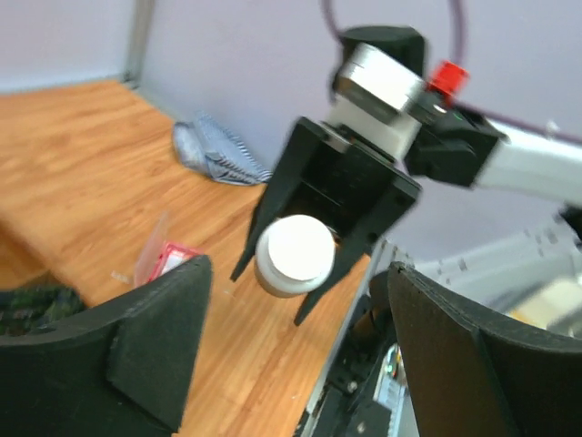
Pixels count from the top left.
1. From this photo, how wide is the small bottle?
Close to 46 mm.
